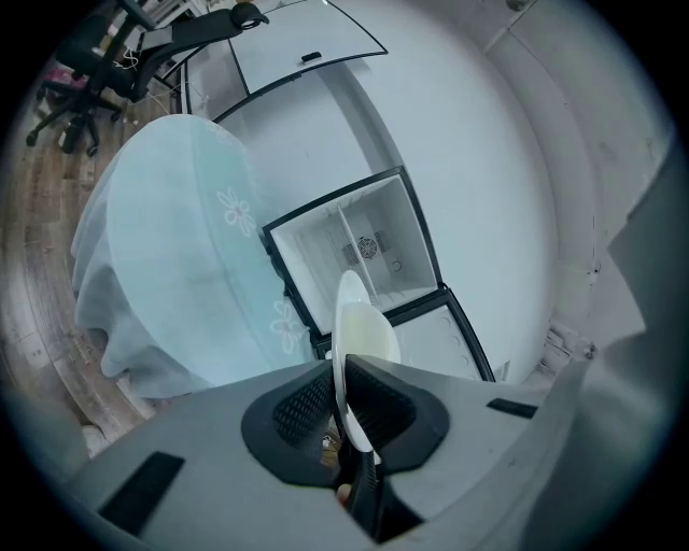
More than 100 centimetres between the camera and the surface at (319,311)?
No

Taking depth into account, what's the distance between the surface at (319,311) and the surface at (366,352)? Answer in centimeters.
43.6

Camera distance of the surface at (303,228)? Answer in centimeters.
58.5

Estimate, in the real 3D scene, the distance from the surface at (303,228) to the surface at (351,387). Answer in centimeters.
57.3

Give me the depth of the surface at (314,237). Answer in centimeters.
64.1

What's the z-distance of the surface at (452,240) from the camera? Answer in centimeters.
92.4

